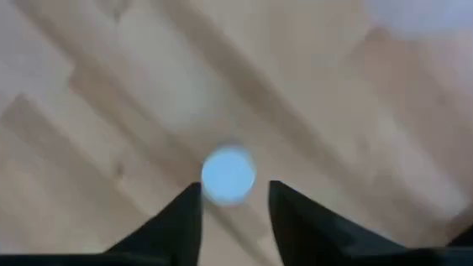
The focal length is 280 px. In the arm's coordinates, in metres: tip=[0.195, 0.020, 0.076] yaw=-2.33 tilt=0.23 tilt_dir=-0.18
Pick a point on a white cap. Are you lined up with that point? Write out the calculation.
White cap: pixel (228, 169)
Spot straight below the gripper: (243, 173)
Offset right in the picture ≈ -0.008 m
Offset up in the picture ≈ 0.002 m
Picture right, in the arm's axes = (cos(yaw), sin(yaw)) = (cos(-2.33), sin(-2.33)) = (-0.688, -0.725)
Picture up, in the arm's axes = (-sin(yaw), cos(yaw)) = (0.725, -0.688)
Move = offset right · picture right + offset up · picture up = -0.008 · (-0.688, -0.725) + 0.002 · (0.725, -0.688) = (0.007, 0.004) m
New position = tip + move = (0.195, 0.020) + (0.007, 0.004) = (0.202, 0.024) m
Length of the move = √(0.007² + 0.004²) = 0.008 m
Lined up (within 0.02 m)? 0.008 < 0.02, so yes
